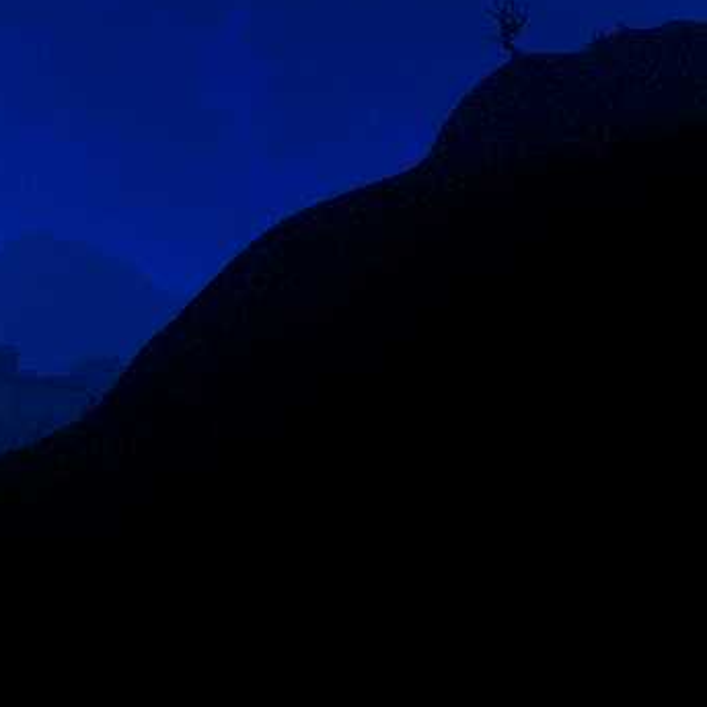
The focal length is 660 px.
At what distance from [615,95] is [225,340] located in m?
19.9

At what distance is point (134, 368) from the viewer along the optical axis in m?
22.4

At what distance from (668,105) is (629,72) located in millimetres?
3442

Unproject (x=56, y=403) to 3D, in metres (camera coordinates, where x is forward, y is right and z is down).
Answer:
(71.62, -32.84, 5.65)

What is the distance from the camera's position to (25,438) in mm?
67711

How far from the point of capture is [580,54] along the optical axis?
3177 centimetres

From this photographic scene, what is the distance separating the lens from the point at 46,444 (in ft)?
65.5

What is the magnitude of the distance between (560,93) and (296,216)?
13.4 metres

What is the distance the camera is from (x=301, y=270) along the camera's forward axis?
20918mm

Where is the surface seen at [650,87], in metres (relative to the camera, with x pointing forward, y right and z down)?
(27.74, 12.51, -11.24)

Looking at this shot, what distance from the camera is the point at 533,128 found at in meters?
28.5

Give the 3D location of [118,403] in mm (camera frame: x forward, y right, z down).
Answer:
(20885, -7523, 1613)

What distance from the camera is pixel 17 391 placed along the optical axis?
66.4m

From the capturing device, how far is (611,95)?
27800 millimetres

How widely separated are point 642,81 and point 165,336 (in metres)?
22.7

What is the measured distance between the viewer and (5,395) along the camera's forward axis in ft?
219
